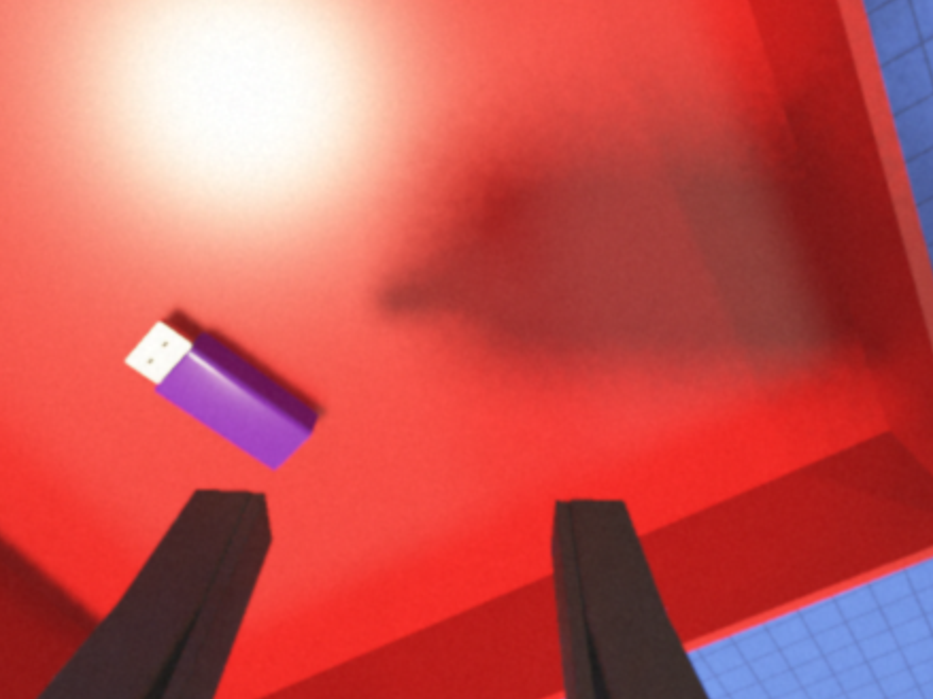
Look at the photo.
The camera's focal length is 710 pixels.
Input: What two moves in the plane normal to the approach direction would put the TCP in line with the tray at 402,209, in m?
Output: 0.007 metres to the left and 0.028 metres up in the gripper's own frame.
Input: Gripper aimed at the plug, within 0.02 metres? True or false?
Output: False
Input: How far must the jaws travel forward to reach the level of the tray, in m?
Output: 0.070 metres forward.
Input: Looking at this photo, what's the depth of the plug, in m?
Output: I'd say 0.170 metres.
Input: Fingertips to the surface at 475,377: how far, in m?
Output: 0.072 metres from the fingertips.
